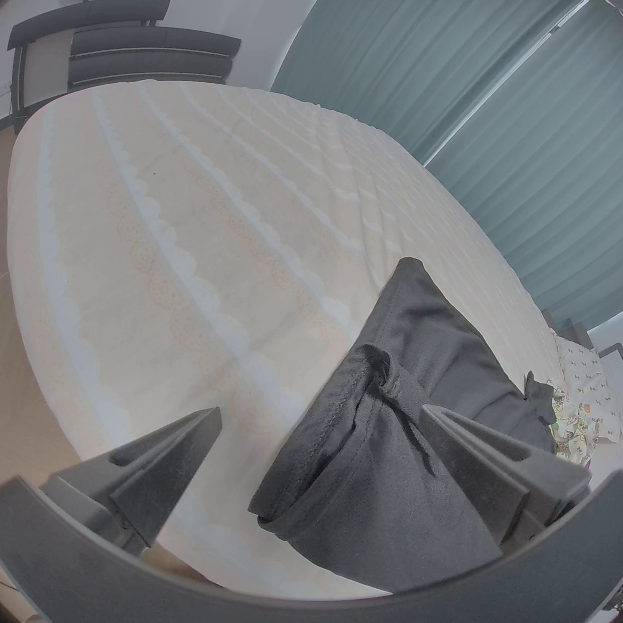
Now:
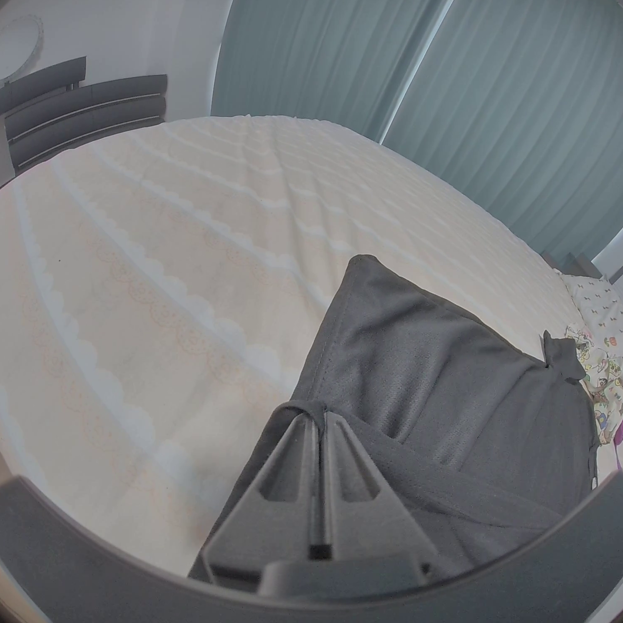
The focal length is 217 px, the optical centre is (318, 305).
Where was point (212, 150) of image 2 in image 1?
[291, 128]
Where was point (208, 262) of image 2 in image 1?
[297, 223]
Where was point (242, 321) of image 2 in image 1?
[323, 278]
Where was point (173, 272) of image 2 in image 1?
[268, 221]
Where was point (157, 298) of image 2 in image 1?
[255, 237]
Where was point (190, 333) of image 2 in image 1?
[283, 273]
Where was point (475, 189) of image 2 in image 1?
[498, 234]
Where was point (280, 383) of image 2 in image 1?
[347, 331]
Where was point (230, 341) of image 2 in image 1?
[314, 289]
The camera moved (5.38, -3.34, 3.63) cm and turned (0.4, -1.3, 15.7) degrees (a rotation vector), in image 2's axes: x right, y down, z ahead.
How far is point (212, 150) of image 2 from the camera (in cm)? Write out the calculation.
Match in image 1: (291, 128)
Lens distortion: too large to triangulate
Estimated depth: about 31.1 cm
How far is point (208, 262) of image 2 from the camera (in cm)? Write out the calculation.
Match in image 1: (297, 223)
Lens distortion: too large to triangulate
Estimated depth: about 16.5 cm
